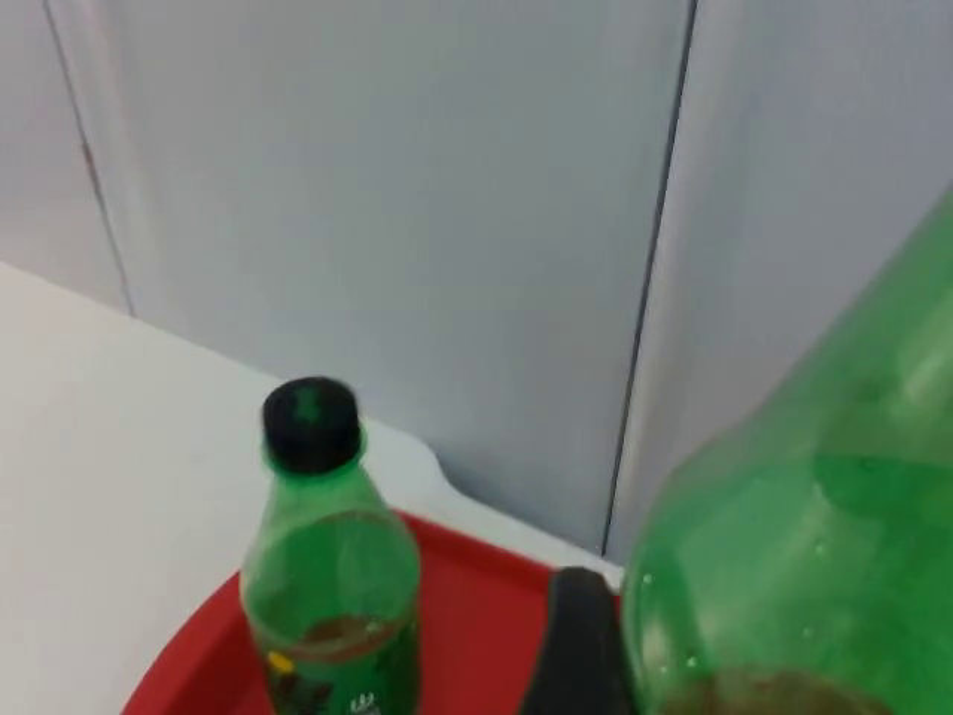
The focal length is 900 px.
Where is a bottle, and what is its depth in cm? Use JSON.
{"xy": [332, 565], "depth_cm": 30.3}
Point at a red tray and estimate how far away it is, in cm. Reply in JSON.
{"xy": [481, 592], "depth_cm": 52.0}
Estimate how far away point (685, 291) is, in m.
0.43
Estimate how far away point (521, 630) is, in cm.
50.1
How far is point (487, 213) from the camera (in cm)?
47.2
